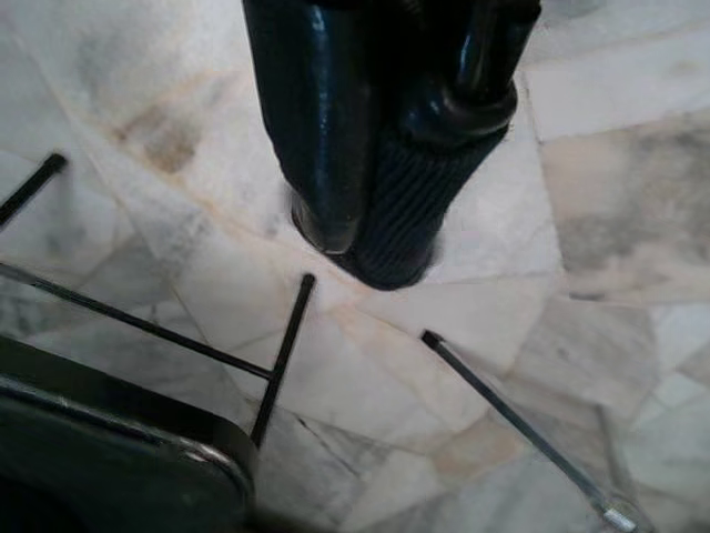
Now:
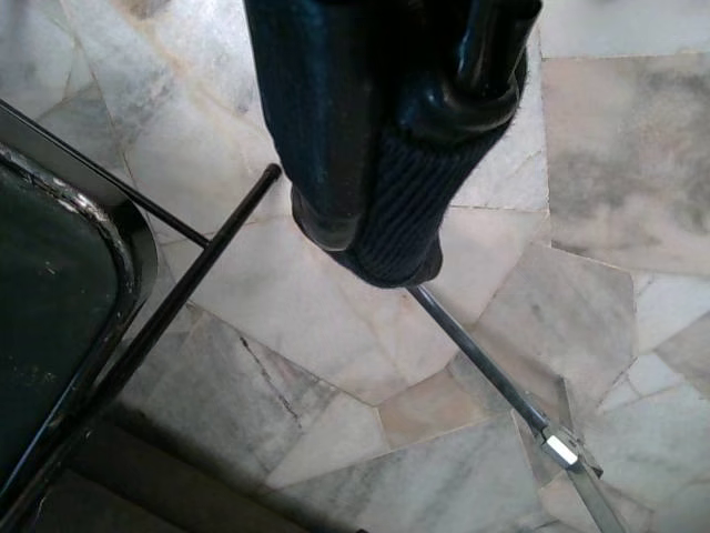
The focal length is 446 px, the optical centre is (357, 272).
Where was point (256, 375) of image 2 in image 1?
[317, 447]
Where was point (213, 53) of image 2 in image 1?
[239, 192]
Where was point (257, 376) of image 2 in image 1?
[318, 448]
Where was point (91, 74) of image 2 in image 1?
[134, 227]
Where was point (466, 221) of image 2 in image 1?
[488, 290]
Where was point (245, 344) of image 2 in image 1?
[303, 424]
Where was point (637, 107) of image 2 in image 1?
[633, 168]
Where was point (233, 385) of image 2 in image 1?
[298, 458]
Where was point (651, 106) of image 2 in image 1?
[646, 165]
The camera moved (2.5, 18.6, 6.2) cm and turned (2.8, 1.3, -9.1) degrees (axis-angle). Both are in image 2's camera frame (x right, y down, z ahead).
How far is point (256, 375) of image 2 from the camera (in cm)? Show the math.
Same point in image 1: (317, 447)
Lens distortion: small
Without the rotation = (317, 447) rotated by (-2.8, -1.3, 9.1) degrees = (276, 464)
Parallax in y = 464 - 375 = 89 px
Pixels from centre = 464 - 272 = 192 px
Depth = (focal length × move down - pixels from centre × move ahead) / parallax = (446 × 18.6 - 192 × 6.2) / 89 = (8295.6 - 1190.4) / 89 = 7105.2 / 89 = 79.8 cm
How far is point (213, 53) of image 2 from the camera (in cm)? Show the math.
Same point in image 1: (239, 192)
Lens distortion: small
Without the rotation = (239, 192) rotated by (-2.8, -1.3, 9.1) degrees = (242, 195)
Parallax in y = 195 - 53 = 142 px
Pixels from centre = 195 - 272 = -77 px
Depth = (focal length × move down - pixels from centre × move ahead) / parallax = (446 × 18.6 - (-77) × 6.2) / 142 = (8295.6 - (-477.4)) / 142 = 8773 / 142 = 61.8 cm
